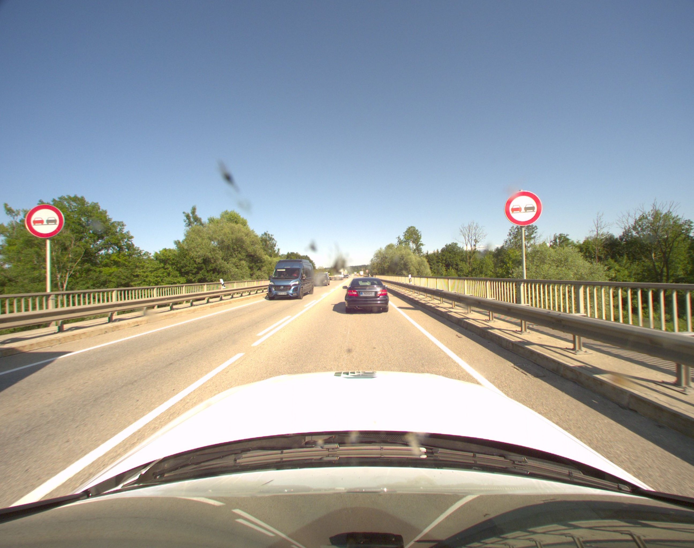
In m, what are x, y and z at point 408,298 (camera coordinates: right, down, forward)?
(3.19, 1.45, 14.64)

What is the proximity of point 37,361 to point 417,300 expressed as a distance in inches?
467

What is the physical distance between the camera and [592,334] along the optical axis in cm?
351

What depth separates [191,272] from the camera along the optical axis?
37520mm

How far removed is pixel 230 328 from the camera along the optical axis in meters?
7.56

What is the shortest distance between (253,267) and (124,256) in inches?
1126

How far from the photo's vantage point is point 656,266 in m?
42.7

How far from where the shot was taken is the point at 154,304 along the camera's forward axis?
9.42 metres

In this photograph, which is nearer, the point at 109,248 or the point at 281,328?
the point at 281,328

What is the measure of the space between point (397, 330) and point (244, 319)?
5402 mm

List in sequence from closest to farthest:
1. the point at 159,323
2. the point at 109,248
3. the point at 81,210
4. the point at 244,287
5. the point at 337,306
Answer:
the point at 159,323
the point at 337,306
the point at 244,287
the point at 81,210
the point at 109,248

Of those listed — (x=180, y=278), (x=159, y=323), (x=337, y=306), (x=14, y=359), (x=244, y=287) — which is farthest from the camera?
(x=180, y=278)

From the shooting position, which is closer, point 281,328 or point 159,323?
point 281,328

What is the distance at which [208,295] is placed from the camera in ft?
42.2

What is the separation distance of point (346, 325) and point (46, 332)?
312 inches

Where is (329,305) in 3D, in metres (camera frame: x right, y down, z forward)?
(-1.08, 1.60, 12.77)

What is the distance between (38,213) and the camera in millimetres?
7579

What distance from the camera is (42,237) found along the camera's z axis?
24.8 feet

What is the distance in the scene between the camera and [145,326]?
8142 mm

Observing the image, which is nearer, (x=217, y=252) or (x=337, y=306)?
(x=337, y=306)

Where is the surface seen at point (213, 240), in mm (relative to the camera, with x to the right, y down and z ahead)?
(-22740, -5250, 42784)

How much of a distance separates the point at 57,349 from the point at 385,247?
66624mm

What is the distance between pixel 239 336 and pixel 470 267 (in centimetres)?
8242
